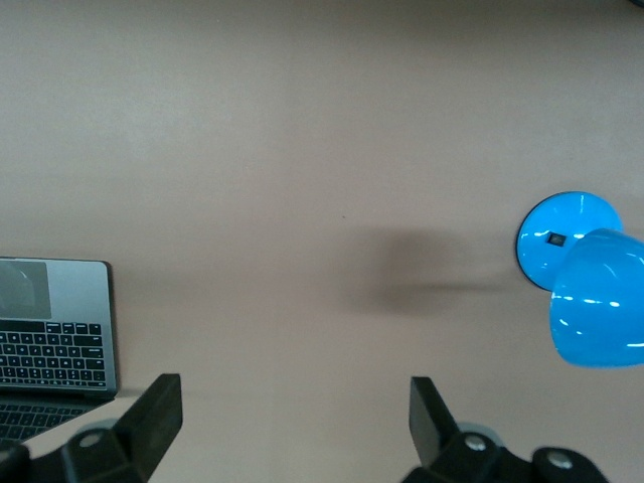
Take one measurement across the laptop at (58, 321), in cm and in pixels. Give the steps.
Physical size: about 21.8 cm
Edges: (58, 260), (58, 424)
Size in the image = 424 - 260 = 164 px
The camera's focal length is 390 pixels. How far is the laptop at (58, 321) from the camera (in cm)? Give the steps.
Distance from the camera = focal length * physical size / size in the image = 390 * 21.8 / 164 = 51.8 cm
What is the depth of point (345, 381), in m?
0.579
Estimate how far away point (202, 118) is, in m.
0.508
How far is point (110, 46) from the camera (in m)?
0.493
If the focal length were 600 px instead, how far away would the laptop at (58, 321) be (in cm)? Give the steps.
Distance from the camera = focal length * physical size / size in the image = 600 * 21.8 / 164 = 79.8 cm
